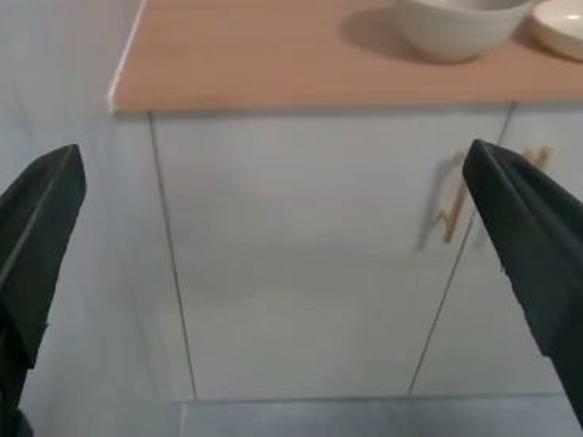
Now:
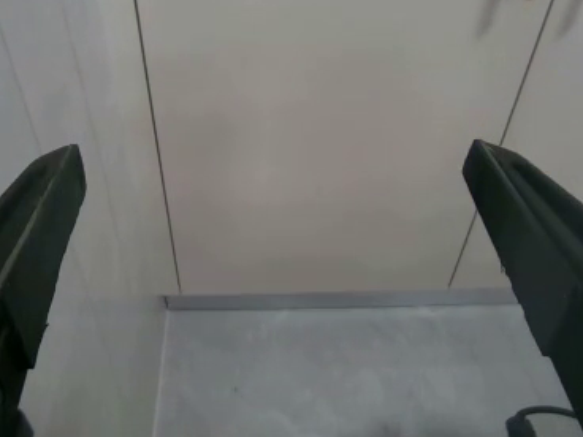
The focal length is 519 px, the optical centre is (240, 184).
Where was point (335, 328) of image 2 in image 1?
[319, 418]
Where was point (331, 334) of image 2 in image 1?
[316, 424]
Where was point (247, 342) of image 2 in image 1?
[248, 431]
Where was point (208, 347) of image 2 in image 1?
[216, 435]
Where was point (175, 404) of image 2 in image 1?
out of view
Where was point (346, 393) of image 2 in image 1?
out of view
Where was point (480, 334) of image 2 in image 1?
[436, 425]
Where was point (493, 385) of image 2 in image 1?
out of view
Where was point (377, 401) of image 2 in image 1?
out of view
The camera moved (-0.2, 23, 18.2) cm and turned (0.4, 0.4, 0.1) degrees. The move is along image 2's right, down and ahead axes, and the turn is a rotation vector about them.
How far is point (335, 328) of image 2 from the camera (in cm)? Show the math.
Same point in image 1: (319, 418)
Lens distortion: small
With the camera's turn undone = (319, 418) rotated by (-0.4, -0.4, -0.1) degrees = (316, 422)
Disparity in y = 422 - 328 = 94 px
Pixels from centre = 422 - 184 = 238 px
Depth = (focal length · move down - pixels from centre · move ahead) / disparity = (519 · 23 - 238 · 18.2) / 94 = (11937 - 4331.6) / 94 = 7605.4 / 94 = 80.9 cm
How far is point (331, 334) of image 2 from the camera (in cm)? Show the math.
Same point in image 1: (316, 424)
Lens distortion: small
With the camera's turn undone = (316, 424) rotated by (-0.4, -0.4, -0.1) degrees = (313, 428)
Disparity in y = 428 - 334 = 94 px
Pixels from centre = 428 - 184 = 244 px
Depth = (focal length · move down - pixels from centre · move ahead) / disparity = (519 · 23 - 244 · 18.2) / 94 = (11937 - 4440.8) / 94 = 7496.2 / 94 = 79.7 cm
